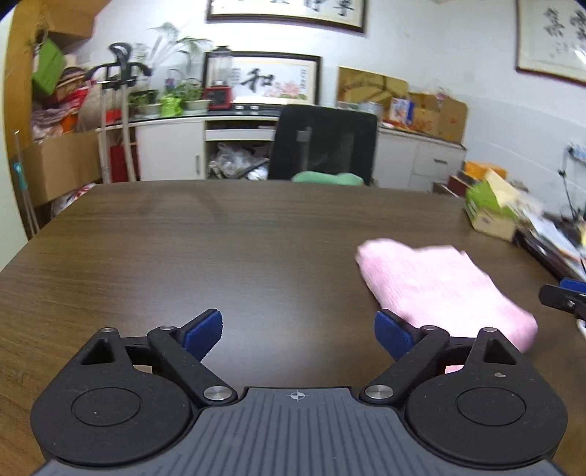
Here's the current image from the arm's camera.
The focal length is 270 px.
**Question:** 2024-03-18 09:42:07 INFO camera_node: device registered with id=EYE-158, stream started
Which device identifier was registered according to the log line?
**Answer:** The identifier is EYE-158.

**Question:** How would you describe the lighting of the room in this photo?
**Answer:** The room is brightly and fairly evenly lit.

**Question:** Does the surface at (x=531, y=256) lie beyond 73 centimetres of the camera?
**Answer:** no

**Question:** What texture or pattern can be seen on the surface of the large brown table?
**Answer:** The surface shows a wood-grain pattern.

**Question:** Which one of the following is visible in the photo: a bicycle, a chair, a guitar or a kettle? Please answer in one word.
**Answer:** Chair

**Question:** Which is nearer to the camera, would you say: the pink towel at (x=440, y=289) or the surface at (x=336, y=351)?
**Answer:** Of the two, the pink towel at (x=440, y=289) and the surface at (x=336, y=351), the one nearest the camera is the surface at (x=336, y=351).

